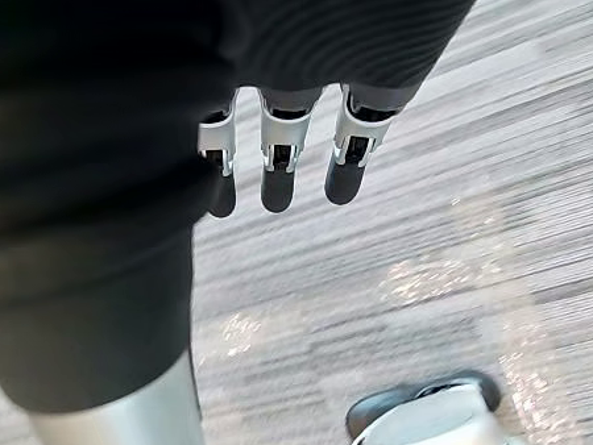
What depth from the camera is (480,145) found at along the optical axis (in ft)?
1.923

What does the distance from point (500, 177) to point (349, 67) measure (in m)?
0.548

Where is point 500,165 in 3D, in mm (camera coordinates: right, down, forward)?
(270, -76, 576)

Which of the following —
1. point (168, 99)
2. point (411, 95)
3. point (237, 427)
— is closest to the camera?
point (168, 99)

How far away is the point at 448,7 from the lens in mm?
77

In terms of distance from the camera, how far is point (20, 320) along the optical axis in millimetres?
50

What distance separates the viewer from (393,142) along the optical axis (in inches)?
23.88

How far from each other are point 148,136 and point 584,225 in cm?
61.8

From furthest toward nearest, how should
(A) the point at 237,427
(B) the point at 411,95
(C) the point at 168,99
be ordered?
(A) the point at 237,427
(B) the point at 411,95
(C) the point at 168,99

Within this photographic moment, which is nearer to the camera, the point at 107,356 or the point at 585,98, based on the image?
the point at 107,356

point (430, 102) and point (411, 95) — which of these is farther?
point (430, 102)

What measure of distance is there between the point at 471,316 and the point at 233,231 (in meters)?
0.345

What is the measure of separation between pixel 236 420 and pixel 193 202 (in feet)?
1.851

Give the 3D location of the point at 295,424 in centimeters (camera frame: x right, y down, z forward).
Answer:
(-0.1, 27.3, 52.9)

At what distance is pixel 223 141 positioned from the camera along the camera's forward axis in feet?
0.475

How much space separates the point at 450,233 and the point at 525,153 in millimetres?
145

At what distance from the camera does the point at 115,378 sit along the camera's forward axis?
0.057 m

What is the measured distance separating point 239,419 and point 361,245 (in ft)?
0.983

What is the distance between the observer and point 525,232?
0.549 m

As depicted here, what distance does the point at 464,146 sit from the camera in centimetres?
58.9

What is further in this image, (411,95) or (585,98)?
(585,98)

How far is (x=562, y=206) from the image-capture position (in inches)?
21.71

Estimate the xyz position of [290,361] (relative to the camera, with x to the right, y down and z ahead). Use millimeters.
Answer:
(-8, 194, 550)
